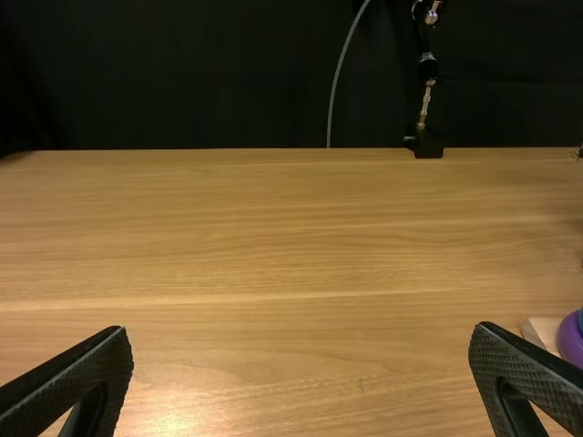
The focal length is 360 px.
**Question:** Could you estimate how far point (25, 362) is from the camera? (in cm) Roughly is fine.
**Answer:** 25 centimeters.

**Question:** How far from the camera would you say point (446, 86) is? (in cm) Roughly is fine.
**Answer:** 70 centimeters.

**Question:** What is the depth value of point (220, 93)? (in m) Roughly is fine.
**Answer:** 0.64 meters.

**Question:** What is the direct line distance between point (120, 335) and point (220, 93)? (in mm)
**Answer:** 626 millimeters.

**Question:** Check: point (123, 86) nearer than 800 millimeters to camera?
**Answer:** Yes.

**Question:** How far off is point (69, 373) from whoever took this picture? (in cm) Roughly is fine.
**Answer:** 6 centimeters.

